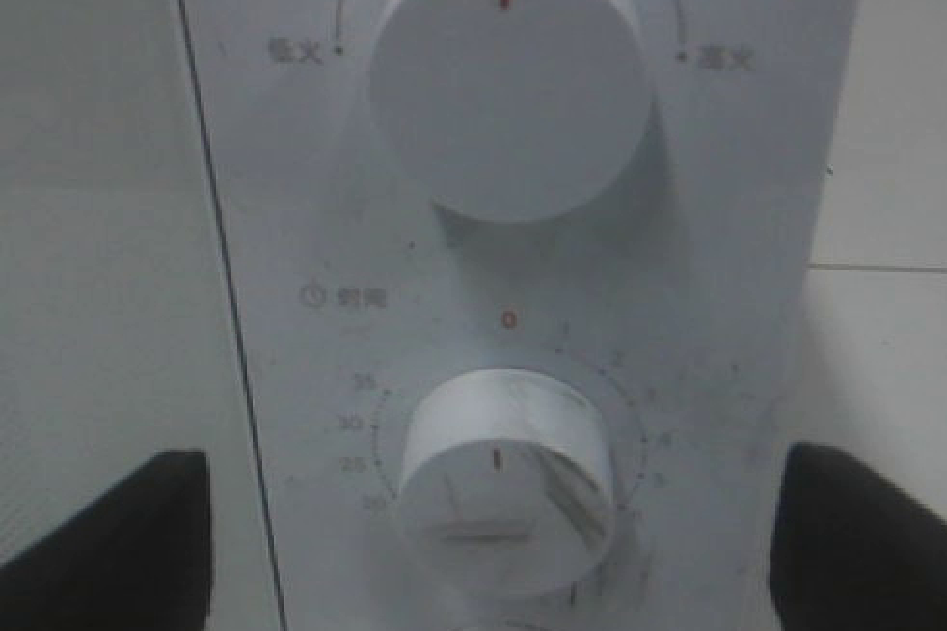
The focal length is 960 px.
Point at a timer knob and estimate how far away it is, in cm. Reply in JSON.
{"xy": [504, 506], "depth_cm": 15.7}
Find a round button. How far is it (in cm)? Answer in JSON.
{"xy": [508, 72], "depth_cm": 12.0}
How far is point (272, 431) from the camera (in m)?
0.17
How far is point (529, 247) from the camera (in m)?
0.15
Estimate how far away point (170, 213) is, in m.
0.15
